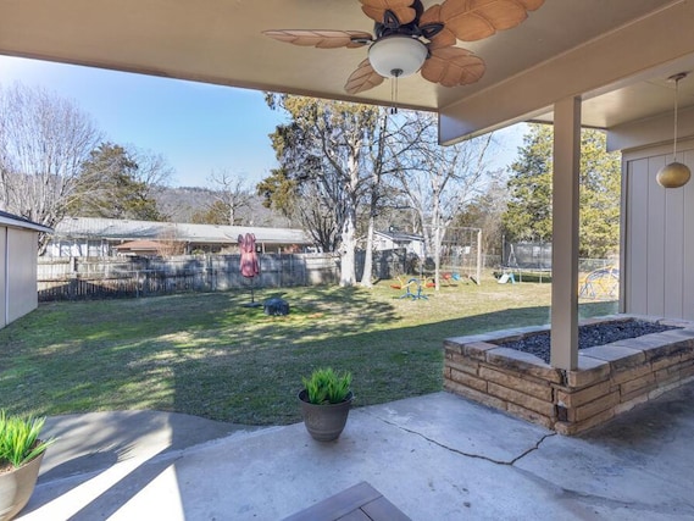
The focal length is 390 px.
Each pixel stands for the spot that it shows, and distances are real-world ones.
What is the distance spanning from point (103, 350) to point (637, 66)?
6.19 meters

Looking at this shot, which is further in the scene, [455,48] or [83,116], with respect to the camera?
[83,116]

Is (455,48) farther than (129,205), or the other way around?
(129,205)

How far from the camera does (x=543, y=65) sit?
261cm

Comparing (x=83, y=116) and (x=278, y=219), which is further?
(x=278, y=219)

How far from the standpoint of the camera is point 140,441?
2.59 m

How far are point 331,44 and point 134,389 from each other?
3475 mm

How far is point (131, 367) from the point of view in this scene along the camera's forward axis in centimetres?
438

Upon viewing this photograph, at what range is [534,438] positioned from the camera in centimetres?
241

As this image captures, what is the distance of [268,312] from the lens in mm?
7801

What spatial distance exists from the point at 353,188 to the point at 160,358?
952 cm

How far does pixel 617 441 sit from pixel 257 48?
332 cm

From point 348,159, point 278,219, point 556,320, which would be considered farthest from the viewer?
point 278,219

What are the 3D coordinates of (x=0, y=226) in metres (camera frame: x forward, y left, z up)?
(7.04, 6.25, 0.62)

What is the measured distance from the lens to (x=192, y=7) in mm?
1973

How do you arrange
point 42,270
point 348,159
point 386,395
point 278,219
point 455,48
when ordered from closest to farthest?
point 455,48
point 386,395
point 42,270
point 348,159
point 278,219

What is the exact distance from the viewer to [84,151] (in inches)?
551

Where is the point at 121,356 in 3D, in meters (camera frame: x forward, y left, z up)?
(4.86, 2.82, -1.21)

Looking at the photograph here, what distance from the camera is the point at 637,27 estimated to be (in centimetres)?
209

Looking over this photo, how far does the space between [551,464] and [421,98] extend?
2.88 meters

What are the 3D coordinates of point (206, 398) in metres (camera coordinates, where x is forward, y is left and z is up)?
(3.38, 1.22, -1.20)

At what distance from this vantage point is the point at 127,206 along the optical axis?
61.9 ft

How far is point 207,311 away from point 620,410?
755 cm
